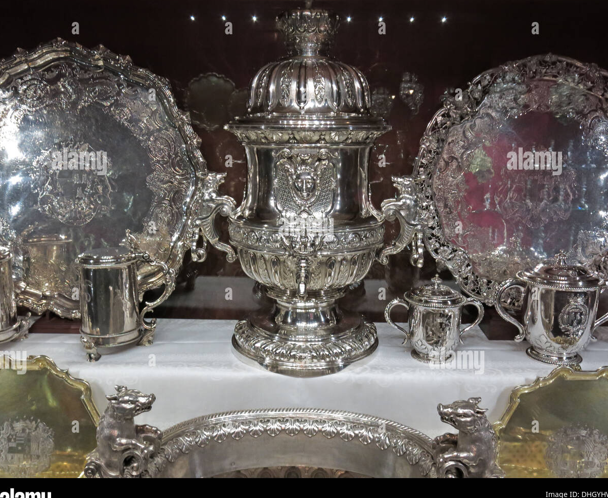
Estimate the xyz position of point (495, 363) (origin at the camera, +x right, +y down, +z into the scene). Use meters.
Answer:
(0.42, 0.25, 1.19)

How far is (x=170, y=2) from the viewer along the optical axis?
1.36 metres

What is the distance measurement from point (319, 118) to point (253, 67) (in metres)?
0.40

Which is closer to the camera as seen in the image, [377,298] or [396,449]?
[396,449]

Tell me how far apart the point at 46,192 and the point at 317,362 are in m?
0.79

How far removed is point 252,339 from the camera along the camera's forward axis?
1237 millimetres

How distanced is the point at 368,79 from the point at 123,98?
1.98 ft

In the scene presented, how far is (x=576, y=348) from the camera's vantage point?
117cm

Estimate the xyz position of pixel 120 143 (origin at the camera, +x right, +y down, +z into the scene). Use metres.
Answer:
(-0.45, -0.26, 1.36)

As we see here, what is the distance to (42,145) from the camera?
4.42 feet

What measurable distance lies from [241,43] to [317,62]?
32 cm

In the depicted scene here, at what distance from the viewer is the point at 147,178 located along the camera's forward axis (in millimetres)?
1372

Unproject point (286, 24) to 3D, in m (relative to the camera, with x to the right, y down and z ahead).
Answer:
(-0.04, -0.47, 1.15)

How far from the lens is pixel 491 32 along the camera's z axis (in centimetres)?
134

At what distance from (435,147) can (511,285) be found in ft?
1.23

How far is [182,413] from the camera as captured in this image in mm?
1178

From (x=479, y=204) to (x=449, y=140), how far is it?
0.17m

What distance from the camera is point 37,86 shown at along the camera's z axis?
1.34 metres

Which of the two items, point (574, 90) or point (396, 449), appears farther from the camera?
point (574, 90)

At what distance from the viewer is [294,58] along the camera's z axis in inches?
45.8
